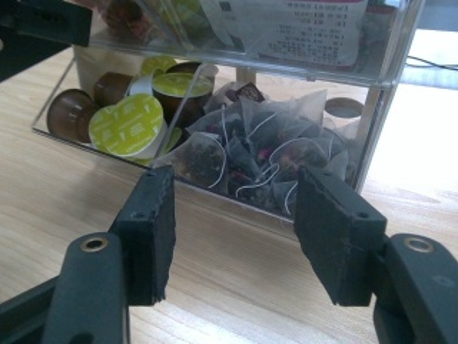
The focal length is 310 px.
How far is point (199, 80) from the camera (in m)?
0.262
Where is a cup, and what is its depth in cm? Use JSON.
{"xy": [72, 109], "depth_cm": 27.3}
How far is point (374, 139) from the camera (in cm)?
18.2
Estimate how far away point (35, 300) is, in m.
0.062
